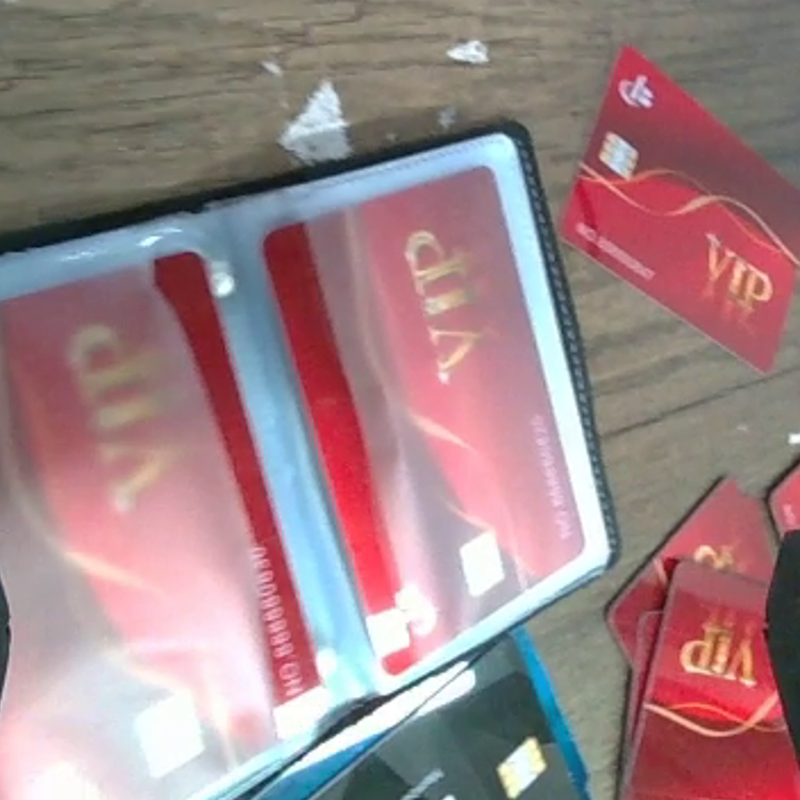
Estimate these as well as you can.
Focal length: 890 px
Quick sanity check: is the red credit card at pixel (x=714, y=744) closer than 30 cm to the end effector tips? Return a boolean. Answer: True
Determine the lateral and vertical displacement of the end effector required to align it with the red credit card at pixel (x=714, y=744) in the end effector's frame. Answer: 8.3 cm right; 13.0 cm down
